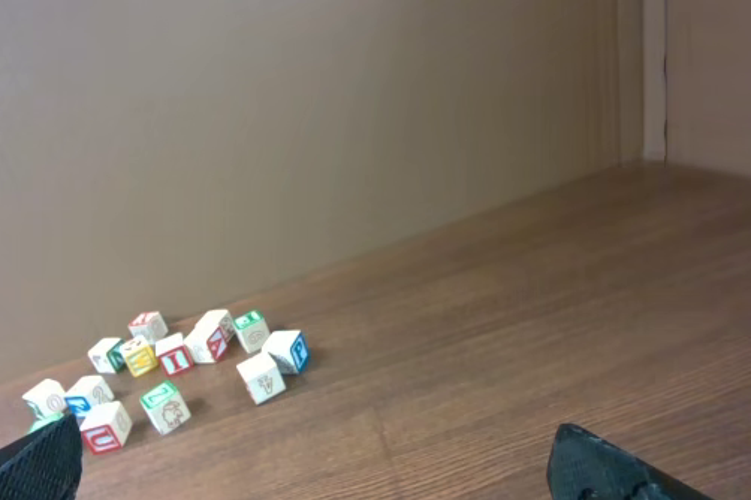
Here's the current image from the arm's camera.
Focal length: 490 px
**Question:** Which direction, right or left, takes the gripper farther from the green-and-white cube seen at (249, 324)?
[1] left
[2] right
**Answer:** 2

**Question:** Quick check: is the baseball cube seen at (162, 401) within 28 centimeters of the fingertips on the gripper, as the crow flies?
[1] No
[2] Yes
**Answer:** 1

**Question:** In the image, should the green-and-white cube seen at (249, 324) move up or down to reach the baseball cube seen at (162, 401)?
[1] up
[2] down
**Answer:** 2

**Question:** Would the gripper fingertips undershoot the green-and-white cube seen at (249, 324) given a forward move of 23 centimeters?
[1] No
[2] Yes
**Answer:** 2

